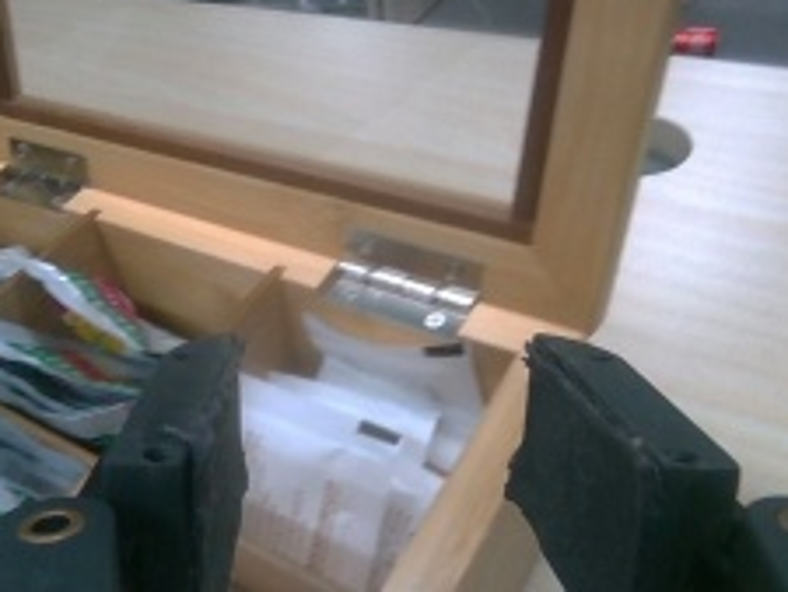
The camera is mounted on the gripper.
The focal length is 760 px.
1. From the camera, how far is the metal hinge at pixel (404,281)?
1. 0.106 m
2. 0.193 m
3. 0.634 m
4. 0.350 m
2
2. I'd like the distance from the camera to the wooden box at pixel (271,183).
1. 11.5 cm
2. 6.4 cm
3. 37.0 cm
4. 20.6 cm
4
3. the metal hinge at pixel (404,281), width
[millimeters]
19 mm
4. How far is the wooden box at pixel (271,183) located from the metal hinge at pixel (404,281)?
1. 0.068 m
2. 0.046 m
2
